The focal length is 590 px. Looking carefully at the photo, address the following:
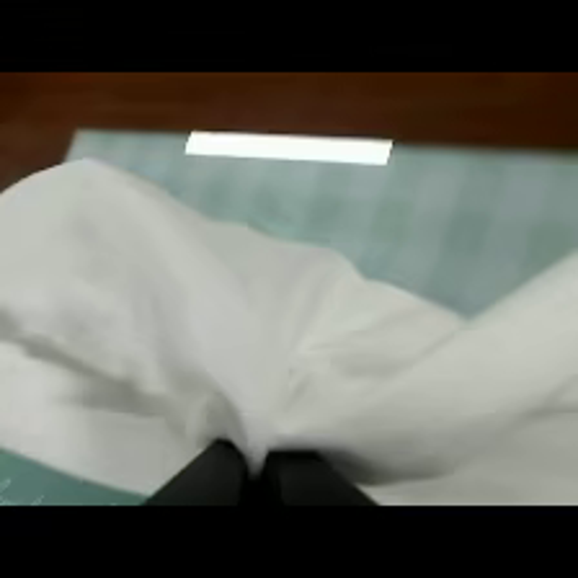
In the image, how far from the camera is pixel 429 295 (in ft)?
1.823

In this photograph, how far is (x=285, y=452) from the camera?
163 millimetres

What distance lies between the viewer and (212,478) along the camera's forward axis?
0.477 ft

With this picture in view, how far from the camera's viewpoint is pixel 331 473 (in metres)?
0.149

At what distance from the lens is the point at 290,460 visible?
0.520ft
